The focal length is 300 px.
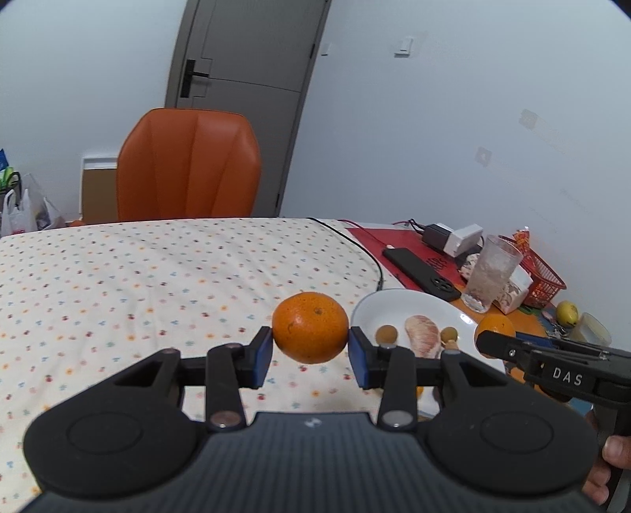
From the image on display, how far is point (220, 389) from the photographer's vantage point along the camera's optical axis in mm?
73

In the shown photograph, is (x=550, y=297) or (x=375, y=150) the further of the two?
(x=375, y=150)

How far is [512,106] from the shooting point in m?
0.635

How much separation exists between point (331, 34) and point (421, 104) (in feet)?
3.210

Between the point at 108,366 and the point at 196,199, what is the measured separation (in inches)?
32.18

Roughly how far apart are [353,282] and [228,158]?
68.0cm

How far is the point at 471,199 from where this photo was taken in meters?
0.833

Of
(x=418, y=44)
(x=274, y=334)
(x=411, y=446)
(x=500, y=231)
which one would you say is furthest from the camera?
(x=418, y=44)

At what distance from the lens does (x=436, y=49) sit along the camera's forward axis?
830 mm

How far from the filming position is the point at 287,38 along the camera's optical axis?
4.767ft

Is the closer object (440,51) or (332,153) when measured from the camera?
(440,51)

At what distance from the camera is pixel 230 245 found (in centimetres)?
45.7

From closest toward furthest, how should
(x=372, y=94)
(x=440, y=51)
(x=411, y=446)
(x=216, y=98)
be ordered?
(x=411, y=446) → (x=440, y=51) → (x=372, y=94) → (x=216, y=98)

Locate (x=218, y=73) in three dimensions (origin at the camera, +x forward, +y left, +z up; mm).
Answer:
(1424, 556, 1135)

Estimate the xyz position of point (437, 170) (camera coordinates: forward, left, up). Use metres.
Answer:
(0.948, -0.451, 0.334)

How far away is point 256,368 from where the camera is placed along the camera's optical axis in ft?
0.340

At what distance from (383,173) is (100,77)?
65.81 inches

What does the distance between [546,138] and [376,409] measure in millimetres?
829

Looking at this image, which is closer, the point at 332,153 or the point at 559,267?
the point at 559,267

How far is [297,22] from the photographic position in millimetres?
1402

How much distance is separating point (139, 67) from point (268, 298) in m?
1.705

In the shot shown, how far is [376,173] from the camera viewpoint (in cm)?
123.8

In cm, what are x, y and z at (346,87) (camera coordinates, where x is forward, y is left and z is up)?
(135.6, -18.6, 94.1)
